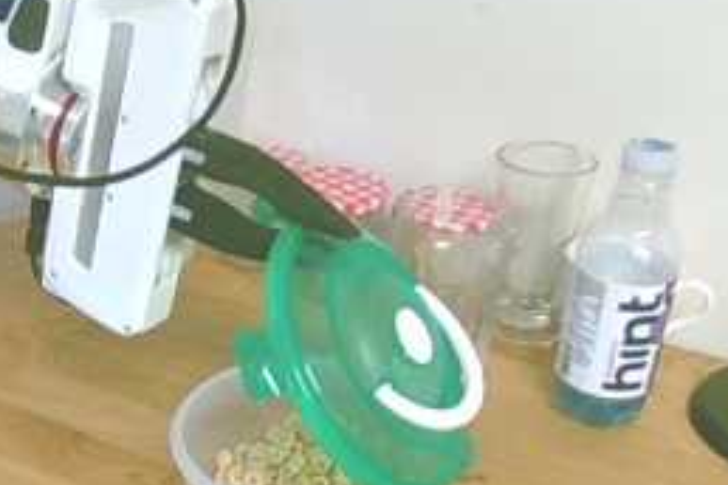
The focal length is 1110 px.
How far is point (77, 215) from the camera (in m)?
0.625
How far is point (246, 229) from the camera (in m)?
0.577
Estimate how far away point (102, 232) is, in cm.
61.6
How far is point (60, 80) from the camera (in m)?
0.584
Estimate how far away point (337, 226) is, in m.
0.550
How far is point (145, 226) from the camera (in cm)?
60.0
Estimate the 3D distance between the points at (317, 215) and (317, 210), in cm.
0.3
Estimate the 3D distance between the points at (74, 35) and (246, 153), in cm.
10.8
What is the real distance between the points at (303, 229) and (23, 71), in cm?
16.9
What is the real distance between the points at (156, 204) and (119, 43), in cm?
8.5
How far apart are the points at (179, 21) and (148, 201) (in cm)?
9.8
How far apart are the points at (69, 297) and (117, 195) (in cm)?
7.6
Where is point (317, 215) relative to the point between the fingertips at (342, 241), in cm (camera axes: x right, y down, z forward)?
-1.4, -1.2, -1.0
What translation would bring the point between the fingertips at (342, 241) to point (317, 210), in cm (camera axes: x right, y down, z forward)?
-1.4, -1.5, -0.9
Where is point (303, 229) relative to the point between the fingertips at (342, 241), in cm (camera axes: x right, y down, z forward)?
-1.9, -0.7, 1.3
